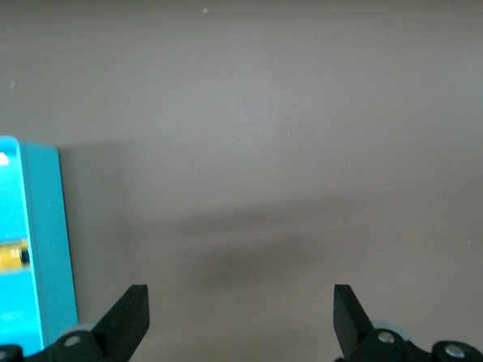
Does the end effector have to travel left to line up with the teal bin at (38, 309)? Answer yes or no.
Yes

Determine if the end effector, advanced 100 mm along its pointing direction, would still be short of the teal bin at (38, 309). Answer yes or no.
Yes

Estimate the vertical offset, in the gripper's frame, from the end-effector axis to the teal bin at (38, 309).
Down by 144 mm

